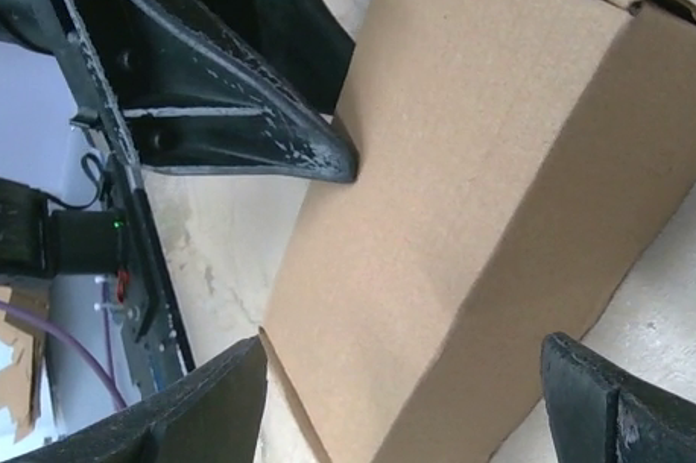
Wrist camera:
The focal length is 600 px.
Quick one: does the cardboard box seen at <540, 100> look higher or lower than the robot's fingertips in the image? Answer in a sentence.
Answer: The cardboard box seen at <540, 100> is higher in the image.
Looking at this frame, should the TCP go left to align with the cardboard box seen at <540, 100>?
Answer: no
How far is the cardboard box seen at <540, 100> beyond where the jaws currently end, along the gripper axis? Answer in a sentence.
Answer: The approach-axis offset between the TCP and the cardboard box seen at <540, 100> is 3.8 cm.
